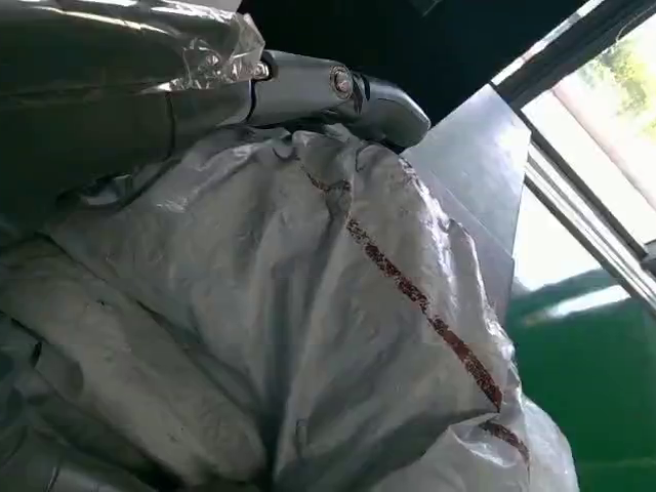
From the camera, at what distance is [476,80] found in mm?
260

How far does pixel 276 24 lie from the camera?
0.289 metres

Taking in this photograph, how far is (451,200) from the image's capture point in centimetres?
37.8

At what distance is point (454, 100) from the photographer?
0.894 ft

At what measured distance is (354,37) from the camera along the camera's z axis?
10.77 inches

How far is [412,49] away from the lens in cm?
26.2

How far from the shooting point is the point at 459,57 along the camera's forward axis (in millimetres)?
253

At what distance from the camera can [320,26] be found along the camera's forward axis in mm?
278
